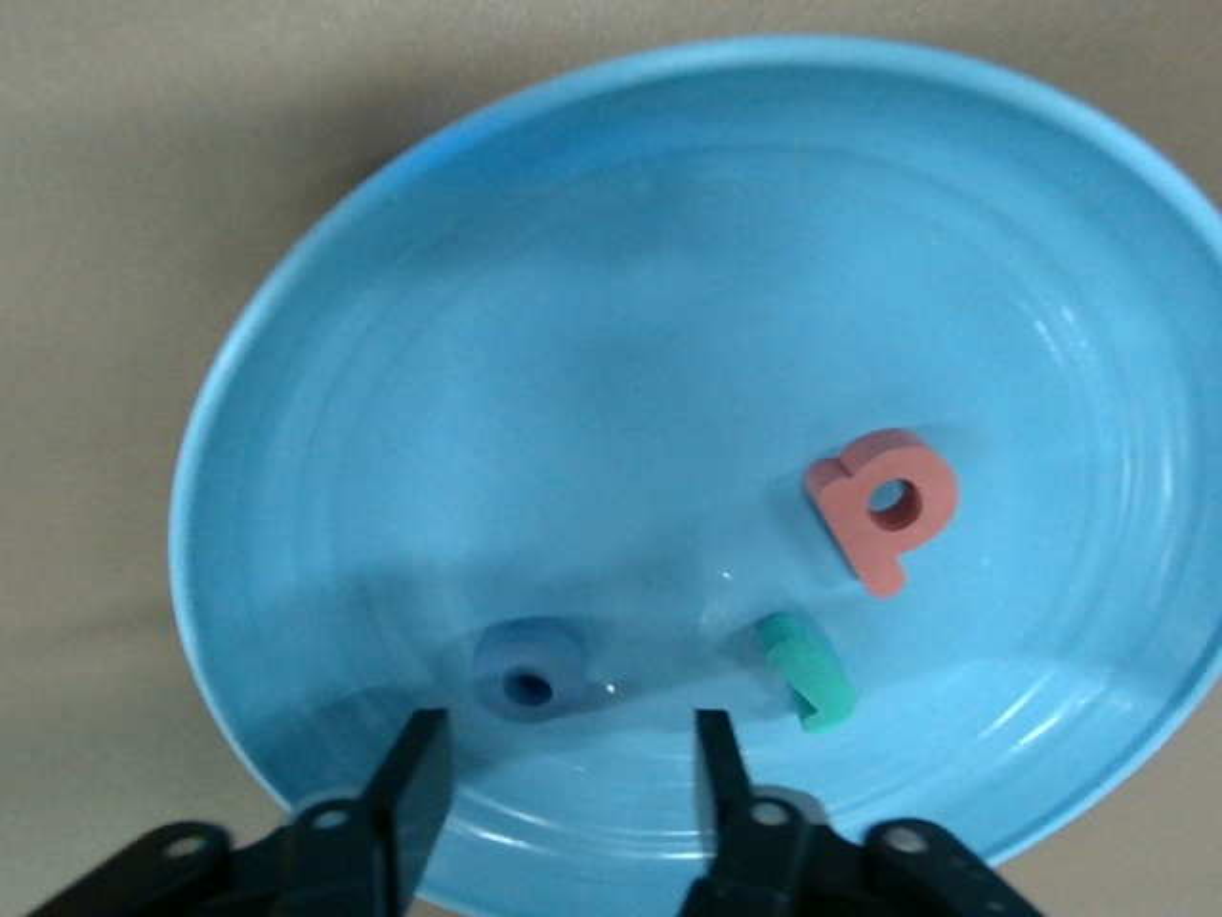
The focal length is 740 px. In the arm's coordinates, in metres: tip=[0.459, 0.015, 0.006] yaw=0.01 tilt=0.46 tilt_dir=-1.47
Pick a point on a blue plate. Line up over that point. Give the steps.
Blue plate: pixel (541, 383)
Where the gripper would land: (570, 734)
Offset right in the picture: about -0.001 m
Offset up in the picture: about 0.084 m
Picture right, in the arm's axes = (cos(yaw), sin(yaw)) = (cos(0.01), sin(0.01)) = (1.000, 0.010)
Picture up, in the arm's axes = (-sin(yaw), cos(yaw)) = (-0.010, 1.000)
Move = offset right * picture right + offset up * picture up = -0.001 * (1.000, 0.010) + 0.084 * (-0.010, 1.000) = (-0.002, 0.084) m
New position = tip + move = (0.459, 0.015) + (-0.002, 0.084) = (0.457, 0.099) m
Length of the move = sqrt((-0.002)^2 + 0.084^2) = 0.084 m
Lined up already (within 0.02 m)? 0.084 >= 0.02, so no
